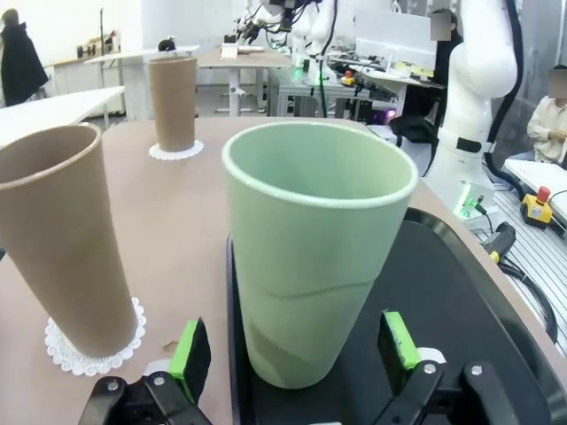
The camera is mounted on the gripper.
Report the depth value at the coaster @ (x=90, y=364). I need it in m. 0.200 m
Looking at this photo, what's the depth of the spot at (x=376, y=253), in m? 0.127 m
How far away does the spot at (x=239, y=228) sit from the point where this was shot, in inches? 5.2 in
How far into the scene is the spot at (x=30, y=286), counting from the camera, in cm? 15.5 cm
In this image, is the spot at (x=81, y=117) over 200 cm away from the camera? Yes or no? No
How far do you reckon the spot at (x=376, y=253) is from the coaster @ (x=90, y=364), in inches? 8.8 in
